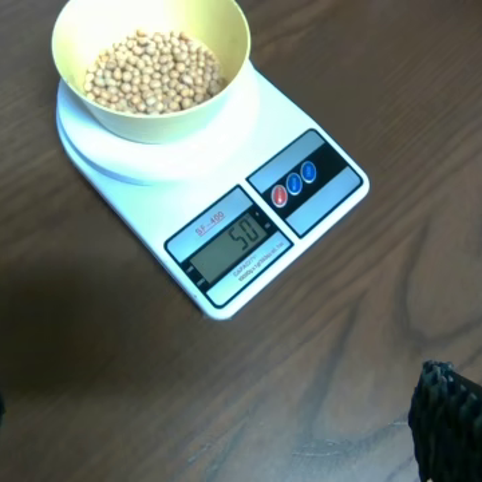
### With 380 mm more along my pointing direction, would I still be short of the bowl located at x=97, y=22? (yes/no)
no

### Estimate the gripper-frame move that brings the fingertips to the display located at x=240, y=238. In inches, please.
It's 0.8 in right, 2.0 in down and 7.2 in forward.

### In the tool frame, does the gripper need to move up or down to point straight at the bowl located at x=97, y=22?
For pointing at the bowl located at x=97, y=22, the required vertical shift in gripper coordinates is up.

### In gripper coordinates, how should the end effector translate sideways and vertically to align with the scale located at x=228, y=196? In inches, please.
The in-plane displacement from the gripper axis to the scale located at x=228, y=196 amounts to 0.5 in right and 1.1 in down.

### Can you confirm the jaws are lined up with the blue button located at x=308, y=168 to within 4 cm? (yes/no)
no

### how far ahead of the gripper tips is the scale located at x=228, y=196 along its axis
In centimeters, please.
About 20.2 cm, forward only.

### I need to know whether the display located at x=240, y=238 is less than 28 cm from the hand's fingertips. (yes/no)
yes

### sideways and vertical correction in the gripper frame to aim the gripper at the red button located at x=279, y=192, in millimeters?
You'd move 47 mm right and 27 mm down.

